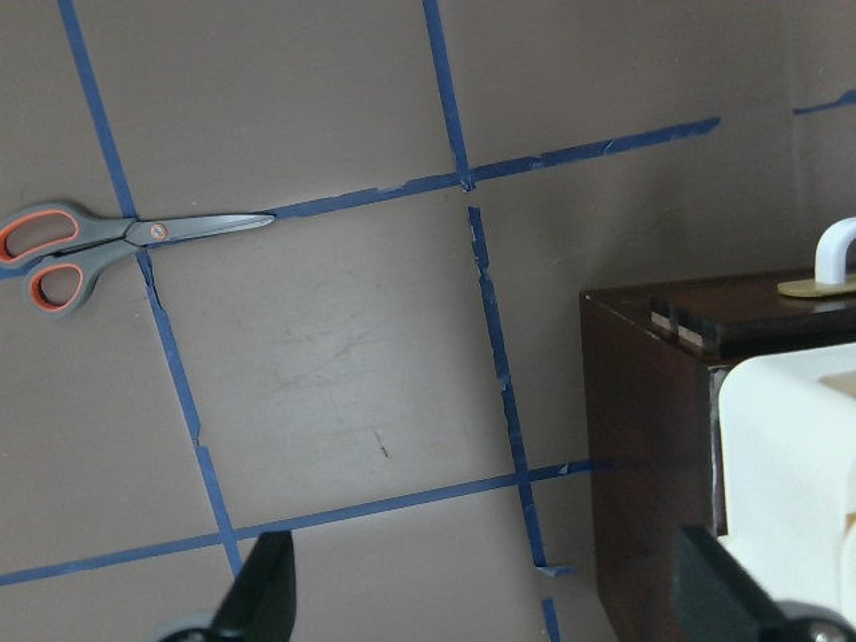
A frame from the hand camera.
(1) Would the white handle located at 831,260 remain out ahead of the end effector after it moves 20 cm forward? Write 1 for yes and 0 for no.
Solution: 0
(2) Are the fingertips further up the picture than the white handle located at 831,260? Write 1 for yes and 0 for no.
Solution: 0
